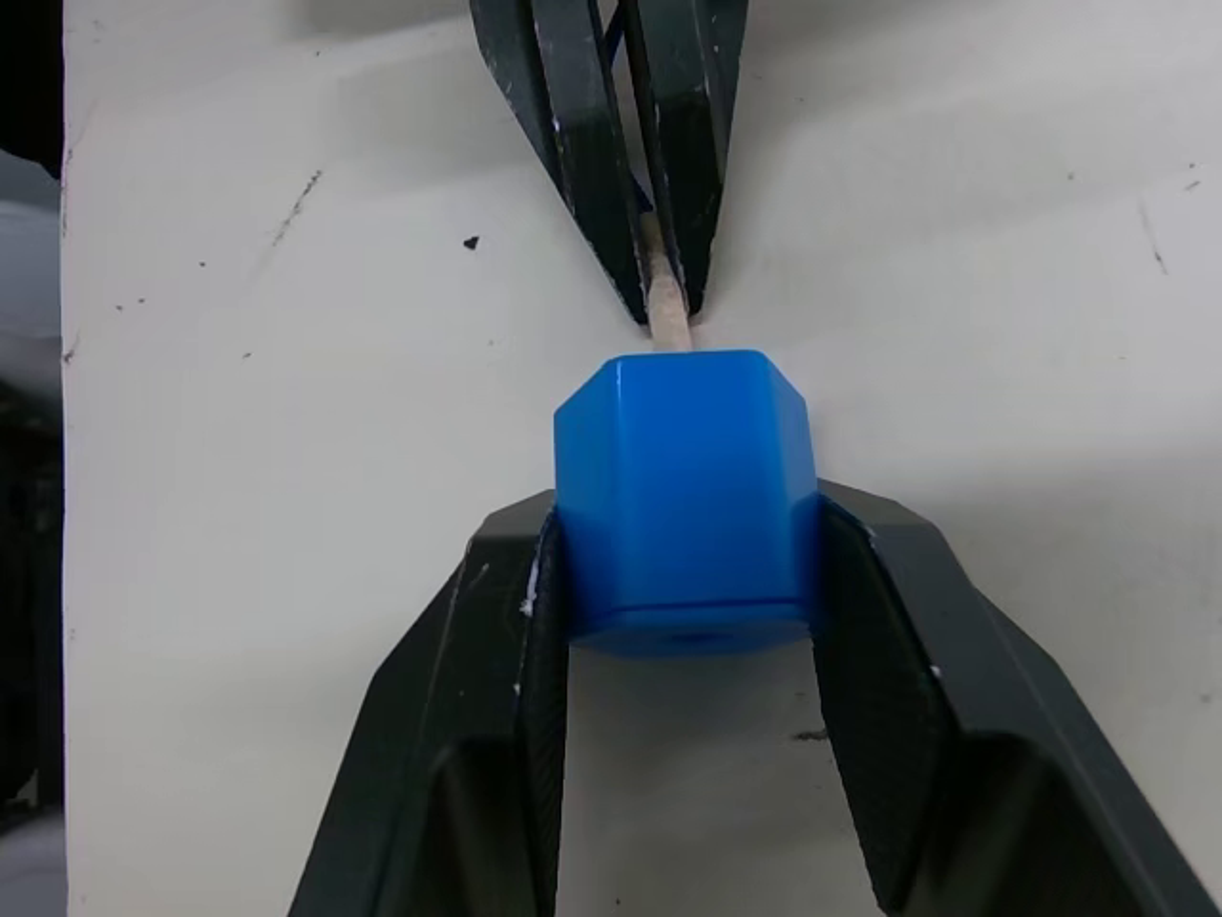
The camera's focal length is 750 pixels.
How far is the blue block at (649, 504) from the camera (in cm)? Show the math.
Physical span ≈ 2.9 cm
Edge pixels: (558, 509), (818, 497)
Apparent span = √((818 − 558)² + (509 − 497)²) = 260 px
Depth = focal length × physical span / apparent span = 750 × 2.9 / 260 = 8.4 cm
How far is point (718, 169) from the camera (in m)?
0.103
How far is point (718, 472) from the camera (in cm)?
7.7
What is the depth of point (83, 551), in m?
0.110
